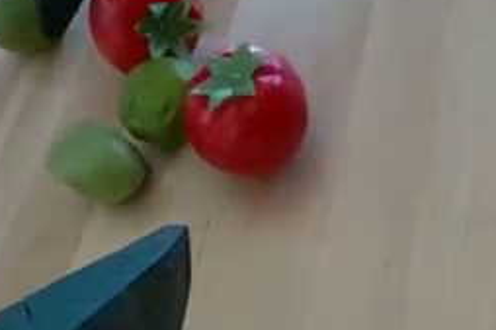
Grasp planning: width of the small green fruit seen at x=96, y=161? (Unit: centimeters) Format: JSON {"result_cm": 5.2}
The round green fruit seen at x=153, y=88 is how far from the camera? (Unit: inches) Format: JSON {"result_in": 14.0}
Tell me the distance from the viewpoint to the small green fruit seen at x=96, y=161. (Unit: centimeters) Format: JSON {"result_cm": 34.5}
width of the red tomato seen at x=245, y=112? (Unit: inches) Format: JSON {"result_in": 2.5}
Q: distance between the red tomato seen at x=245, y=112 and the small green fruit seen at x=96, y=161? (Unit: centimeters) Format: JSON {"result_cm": 9.2}
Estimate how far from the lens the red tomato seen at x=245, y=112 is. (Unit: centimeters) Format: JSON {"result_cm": 31.7}
